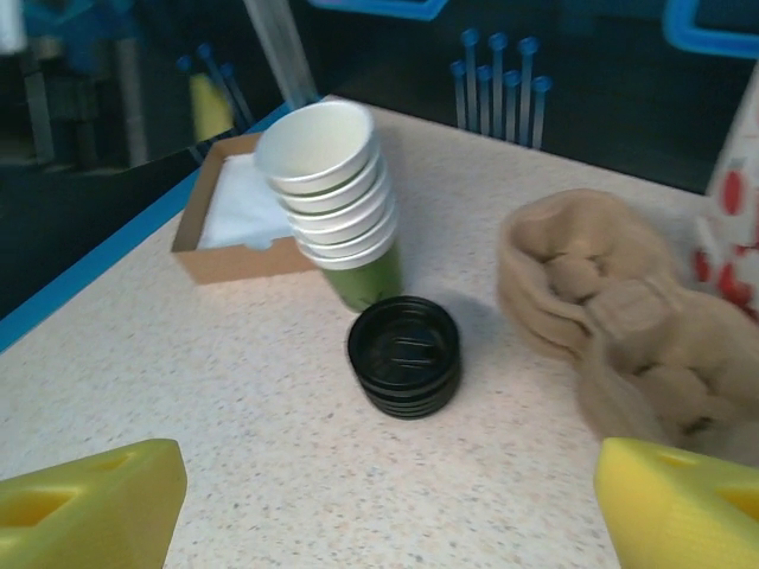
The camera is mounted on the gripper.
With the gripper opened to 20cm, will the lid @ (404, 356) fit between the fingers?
Yes
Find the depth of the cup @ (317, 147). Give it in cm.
36.6
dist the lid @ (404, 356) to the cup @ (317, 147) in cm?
18.0
